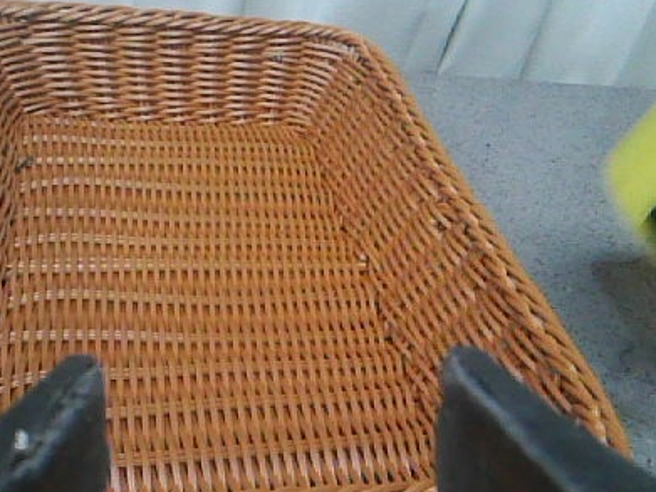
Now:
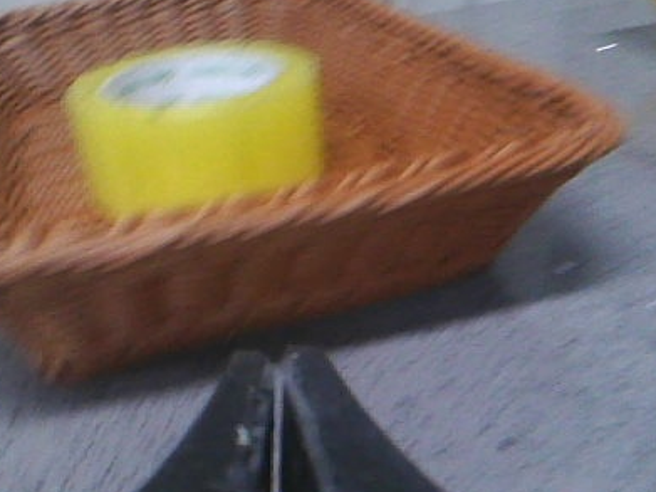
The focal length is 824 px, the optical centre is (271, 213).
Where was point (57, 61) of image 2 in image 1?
[85, 66]
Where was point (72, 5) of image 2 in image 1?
[117, 12]
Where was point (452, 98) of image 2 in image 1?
[474, 303]
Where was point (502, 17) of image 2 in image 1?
[548, 109]
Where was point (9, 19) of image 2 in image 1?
[45, 12]
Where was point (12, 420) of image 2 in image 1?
out of view
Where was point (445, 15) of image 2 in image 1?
[492, 86]
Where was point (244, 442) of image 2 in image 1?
on the gripper
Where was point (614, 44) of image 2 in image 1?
hidden
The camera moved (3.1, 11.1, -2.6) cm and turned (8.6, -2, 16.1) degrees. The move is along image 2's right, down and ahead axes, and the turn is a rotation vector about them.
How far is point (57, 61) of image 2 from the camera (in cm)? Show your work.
In image 1: (85, 66)
Lens distortion: small
Without the rotation = (85, 66) rotated by (-8.6, 2, -16.1) degrees = (101, 242)
Shift in y = 242 − 61 = 181 px
Pixels from centre = 242 − 213 = 29 px
Depth = (focal length × move down − pixels from centre × move ahead) / shift = (824 × 11.1 − 29 × (-2.6)) / 181 = (9146.4 − (-75.4)) / 181 = 9221.8 / 181 = 50.9 cm
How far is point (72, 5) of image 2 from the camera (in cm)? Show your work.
In image 1: (117, 12)
Lens distortion: small
Without the rotation = (117, 12) rotated by (-8.6, 2, -16.1) degrees = (118, 183)
Shift in y = 183 − 5 = 178 px
Pixels from centre = 183 − 213 = -30 px
Depth = (focal length × move down − pixels from centre × move ahead) / shift = (824 × 11.1 − (-30) × (-2.6)) / 178 = (9146.4 − 78) / 178 = 9068.4 / 178 = 50.9 cm
